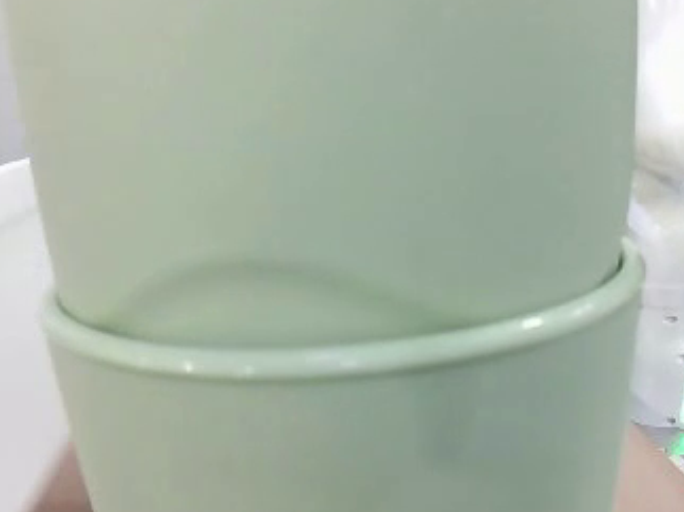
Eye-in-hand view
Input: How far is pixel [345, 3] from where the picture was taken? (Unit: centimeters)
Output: about 6.5 cm
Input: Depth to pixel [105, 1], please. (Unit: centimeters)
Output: about 6.8 cm
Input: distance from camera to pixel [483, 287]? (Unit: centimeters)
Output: about 7.5 cm
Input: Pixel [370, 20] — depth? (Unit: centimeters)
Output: about 6.6 cm
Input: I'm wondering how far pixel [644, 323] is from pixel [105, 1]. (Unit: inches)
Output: about 33.5 in
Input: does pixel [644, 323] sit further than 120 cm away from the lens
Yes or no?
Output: no
